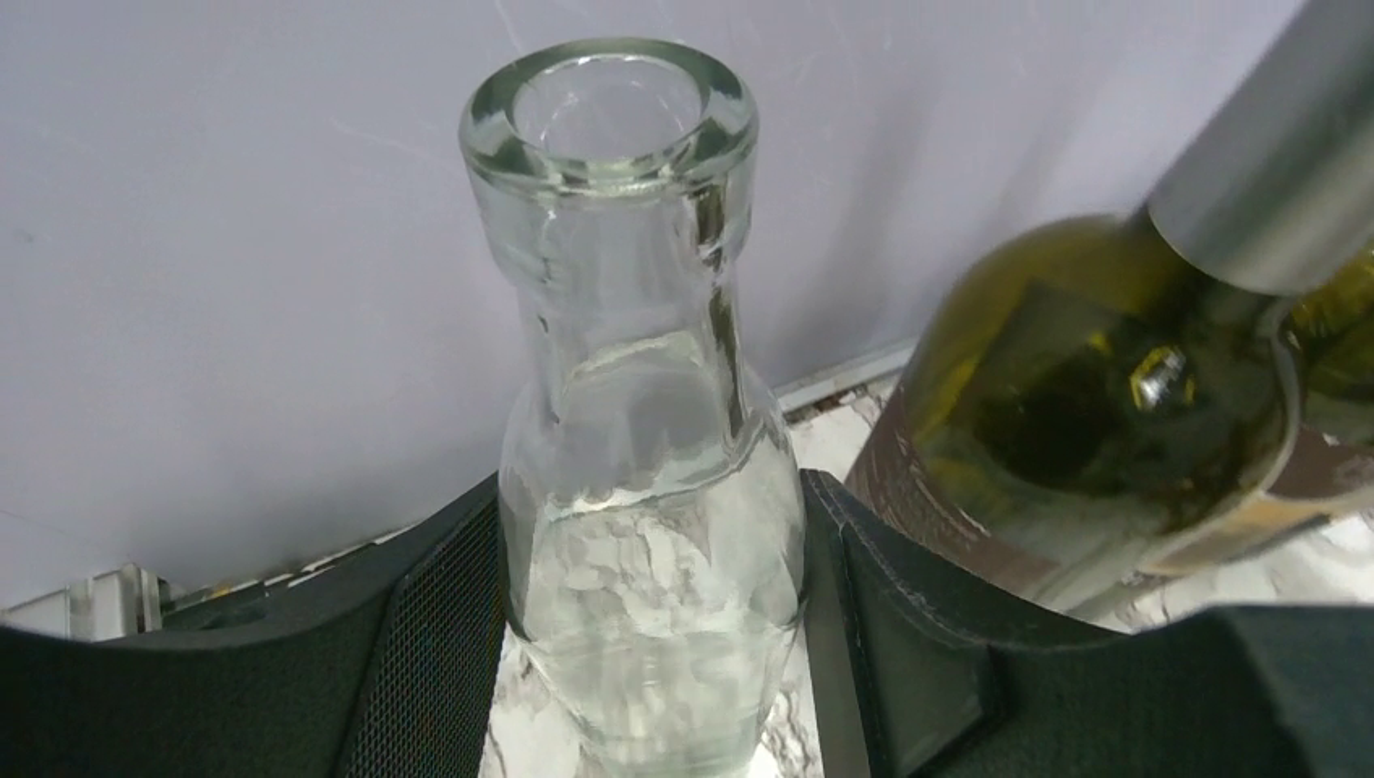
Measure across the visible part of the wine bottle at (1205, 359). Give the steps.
Actual size ~ 5.9 cm
Opposite edges: (1087, 217), (1286, 456)
Size in pixels = sqrt((1286 - 1087)**2 + (456 - 217)**2) = 311 px
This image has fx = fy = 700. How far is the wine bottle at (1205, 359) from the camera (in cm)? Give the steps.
Depth = focal length * actual size / size in pixels = 700 * 5.9 / 311 = 13.3 cm
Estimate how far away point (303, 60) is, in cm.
16.6
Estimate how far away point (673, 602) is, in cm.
11.0
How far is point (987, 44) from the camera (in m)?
0.263
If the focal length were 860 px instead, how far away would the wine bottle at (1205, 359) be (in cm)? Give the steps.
Depth = focal length * actual size / size in pixels = 860 * 5.9 / 311 = 16.3 cm
